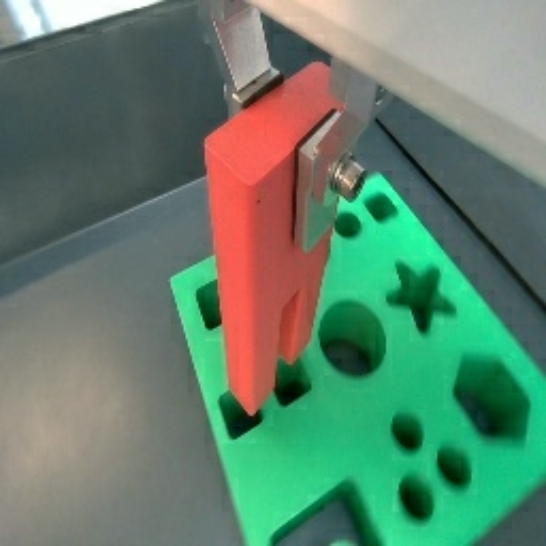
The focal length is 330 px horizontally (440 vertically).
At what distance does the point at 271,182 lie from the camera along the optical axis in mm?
112

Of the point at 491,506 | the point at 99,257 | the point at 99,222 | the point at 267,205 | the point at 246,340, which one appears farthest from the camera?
the point at 99,222

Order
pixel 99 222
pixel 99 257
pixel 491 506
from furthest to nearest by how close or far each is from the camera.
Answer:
pixel 99 222 → pixel 99 257 → pixel 491 506

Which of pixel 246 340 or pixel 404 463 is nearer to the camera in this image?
pixel 246 340

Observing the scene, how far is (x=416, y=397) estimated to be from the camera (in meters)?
0.241

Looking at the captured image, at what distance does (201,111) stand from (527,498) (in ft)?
1.366

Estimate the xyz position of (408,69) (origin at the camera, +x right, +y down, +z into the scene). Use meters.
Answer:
(0.031, -0.034, 0.072)

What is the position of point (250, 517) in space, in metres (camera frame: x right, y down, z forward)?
(-0.010, 0.116, 0.210)

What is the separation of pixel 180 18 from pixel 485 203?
364 mm

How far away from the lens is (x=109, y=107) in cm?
35.1

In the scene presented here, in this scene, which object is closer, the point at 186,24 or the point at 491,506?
the point at 491,506

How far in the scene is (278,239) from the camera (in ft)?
0.440

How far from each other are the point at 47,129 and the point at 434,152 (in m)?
0.438

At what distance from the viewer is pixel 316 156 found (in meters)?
0.110

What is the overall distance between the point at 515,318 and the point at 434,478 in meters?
0.183

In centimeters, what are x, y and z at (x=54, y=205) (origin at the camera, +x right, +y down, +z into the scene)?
(-24.0, -5.7, 37.2)

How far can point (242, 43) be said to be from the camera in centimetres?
11.6

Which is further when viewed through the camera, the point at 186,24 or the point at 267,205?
the point at 186,24

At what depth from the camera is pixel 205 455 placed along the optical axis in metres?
0.275

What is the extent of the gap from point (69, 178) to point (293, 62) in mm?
285

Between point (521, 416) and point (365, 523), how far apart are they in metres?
0.131

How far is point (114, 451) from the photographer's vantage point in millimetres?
278

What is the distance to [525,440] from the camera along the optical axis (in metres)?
0.226
